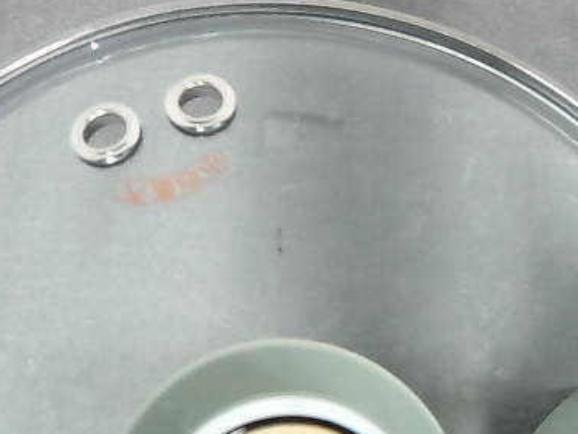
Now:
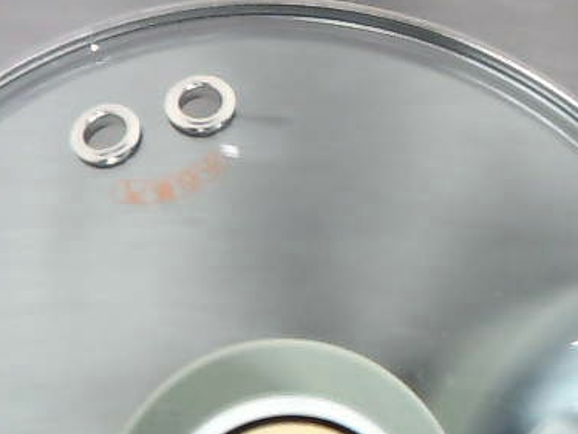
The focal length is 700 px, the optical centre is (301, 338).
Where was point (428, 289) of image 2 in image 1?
[536, 335]
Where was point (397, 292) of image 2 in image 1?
[504, 335]
